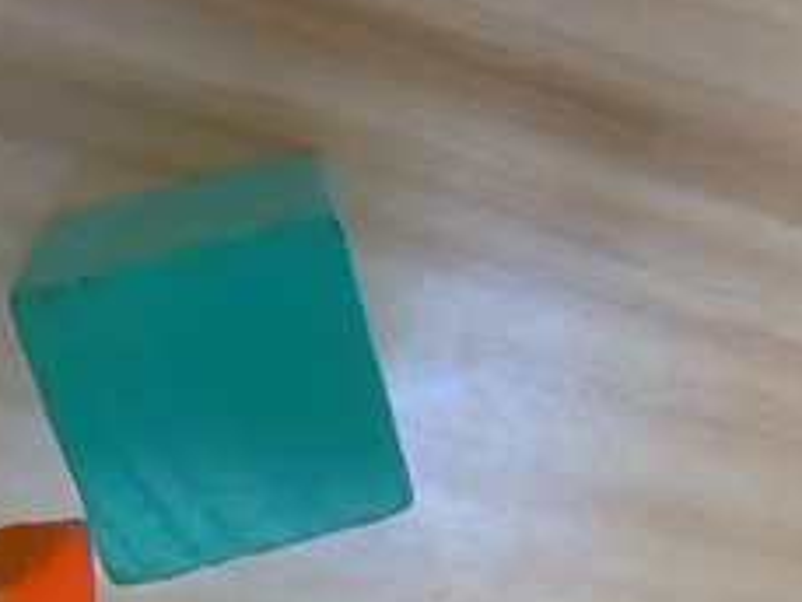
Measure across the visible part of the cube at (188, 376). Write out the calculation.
True size ≈ 4.0 cm
Endpoints: (46, 415), (370, 328)
Apparent size = √((370 − 46)² + (415 − 328)²) = 335 px
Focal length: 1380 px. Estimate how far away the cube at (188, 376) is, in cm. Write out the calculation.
Distance from the camera = focal length × true size ÷ apparent size = 1380 × 4.0 ÷ 335 = 16.5 cm
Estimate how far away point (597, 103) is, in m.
0.199
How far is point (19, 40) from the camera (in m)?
0.186
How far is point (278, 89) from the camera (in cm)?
19.3
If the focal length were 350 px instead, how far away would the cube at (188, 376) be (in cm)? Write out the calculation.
Distance from the camera = focal length × true size ÷ apparent size = 350 × 4.0 ÷ 335 = 4.2 cm
